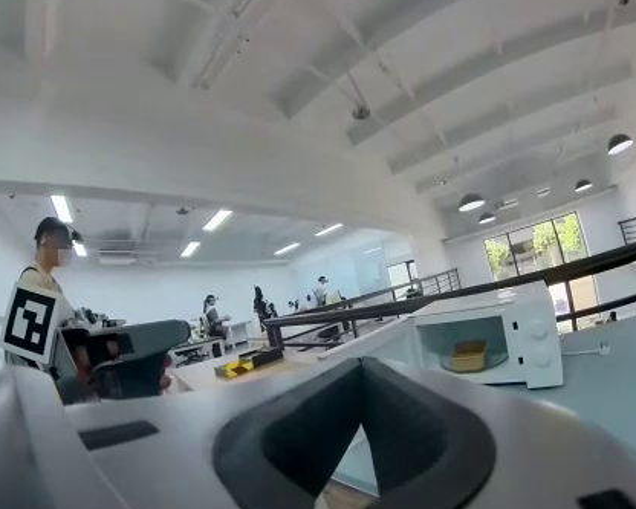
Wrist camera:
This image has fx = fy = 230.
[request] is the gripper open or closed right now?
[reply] Looks closed, the fingertips meet
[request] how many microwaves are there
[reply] Just one
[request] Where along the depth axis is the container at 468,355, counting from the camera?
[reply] 0.64 m
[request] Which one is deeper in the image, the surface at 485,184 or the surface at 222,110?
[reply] the surface at 485,184
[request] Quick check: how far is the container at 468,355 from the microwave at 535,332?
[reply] 0.29 m
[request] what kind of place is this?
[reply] A big indoor workspace with white walls, a white beamed ceiling and people at workstations.
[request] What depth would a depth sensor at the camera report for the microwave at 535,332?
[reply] 0.39 m
